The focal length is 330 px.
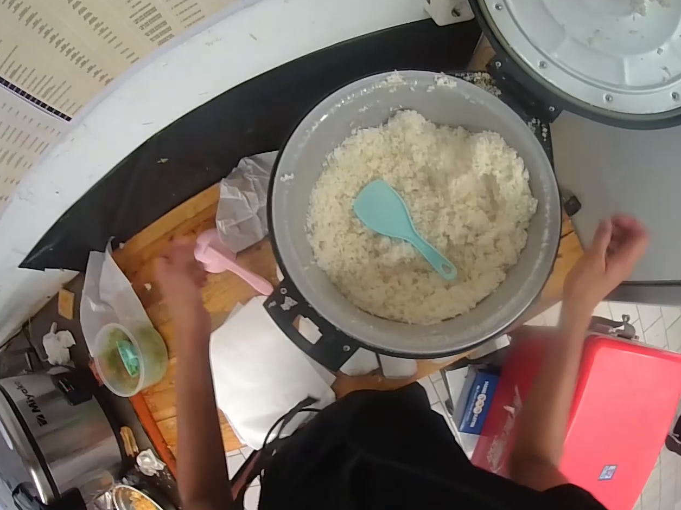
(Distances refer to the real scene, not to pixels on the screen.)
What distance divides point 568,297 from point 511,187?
0.167m

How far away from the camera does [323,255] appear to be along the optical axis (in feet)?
1.733

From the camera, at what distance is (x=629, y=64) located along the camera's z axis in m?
0.233

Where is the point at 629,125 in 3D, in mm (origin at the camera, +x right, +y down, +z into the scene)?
(371, -177, 288)

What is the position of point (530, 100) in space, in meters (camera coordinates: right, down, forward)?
(0.247, -0.210, 0.356)

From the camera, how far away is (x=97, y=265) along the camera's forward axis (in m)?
0.685

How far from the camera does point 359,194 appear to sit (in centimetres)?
51.7

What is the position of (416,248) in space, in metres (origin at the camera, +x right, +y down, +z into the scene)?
(0.113, -0.010, 0.492)

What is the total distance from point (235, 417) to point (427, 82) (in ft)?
2.507

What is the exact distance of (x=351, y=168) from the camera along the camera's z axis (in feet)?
1.673

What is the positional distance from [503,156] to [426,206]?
5.71 inches

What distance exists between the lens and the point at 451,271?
1.573 feet

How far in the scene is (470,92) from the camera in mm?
381

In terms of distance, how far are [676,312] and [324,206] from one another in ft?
7.559

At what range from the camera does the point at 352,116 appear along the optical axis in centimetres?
44.7

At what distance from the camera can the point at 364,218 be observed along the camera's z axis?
20.27 inches
